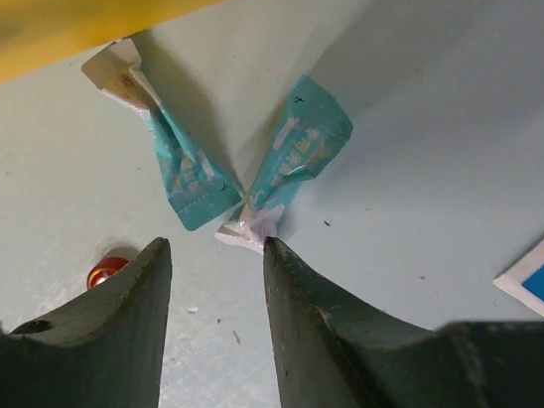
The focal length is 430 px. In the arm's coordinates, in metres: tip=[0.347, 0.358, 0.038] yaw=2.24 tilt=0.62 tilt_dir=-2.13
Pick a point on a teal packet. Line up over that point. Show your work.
Teal packet: pixel (201, 190)
Spot straight below the gripper: (227, 229)
Gap right in the picture: about -0.010 m
Gap up in the picture: about 0.015 m
Picture right, in the arm's axes = (cos(yaw), sin(yaw)) = (cos(2.24), sin(2.24)) = (-0.620, 0.784)
Picture up, in the arm's axes = (-sin(yaw), cos(yaw)) = (-0.784, -0.620)
Move = gap right * picture right + gap up * picture up = -0.010 * (-0.620, 0.784) + 0.015 * (-0.784, -0.620) = (-0.006, -0.017) m
New position = tip + move = (0.347, 0.358) + (-0.006, -0.017) = (0.341, 0.341) m
Distance to move = sqrt((-0.006)^2 + (-0.017)^2) = 0.018 m
Lined up to begin with (within 0.02 m)? 0.018 < 0.02, so yes
